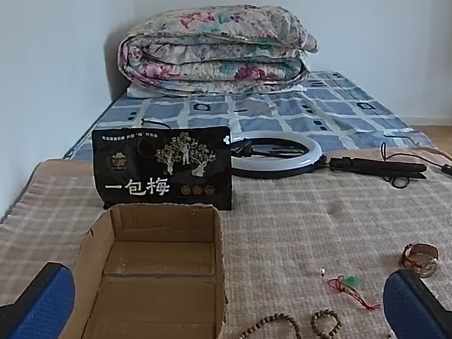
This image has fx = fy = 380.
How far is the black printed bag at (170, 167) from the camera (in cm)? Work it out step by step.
True span ~ 24.1 cm
Edges: (92, 168), (232, 167)
Apparent span = sqrt((232 - 92)**2 + (168 - 167)**2) = 140 px
Depth = focal length * true span / apparent span = 380 * 24.1 / 140 = 65.4 cm
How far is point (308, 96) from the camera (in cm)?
141.0
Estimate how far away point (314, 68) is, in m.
1.886
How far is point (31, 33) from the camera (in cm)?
73.5
